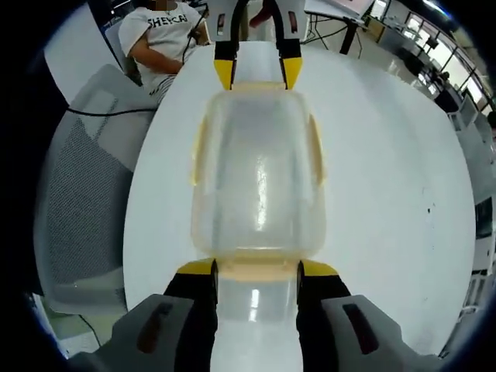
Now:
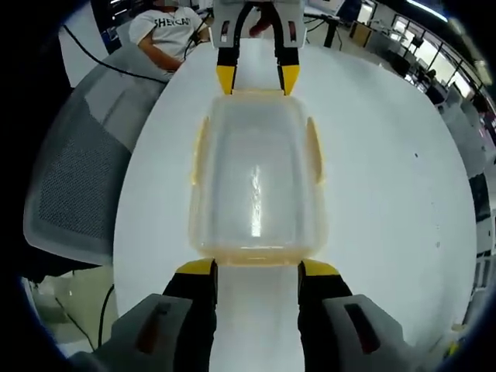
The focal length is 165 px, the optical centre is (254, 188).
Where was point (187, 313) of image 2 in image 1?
on the gripper
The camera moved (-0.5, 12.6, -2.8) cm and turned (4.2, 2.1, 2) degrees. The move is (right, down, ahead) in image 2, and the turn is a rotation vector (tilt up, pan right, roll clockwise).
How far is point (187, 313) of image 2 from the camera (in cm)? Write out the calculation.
Same point in image 1: it moves with the camera, so can't triangulate
Estimated depth ~ 4.6 cm
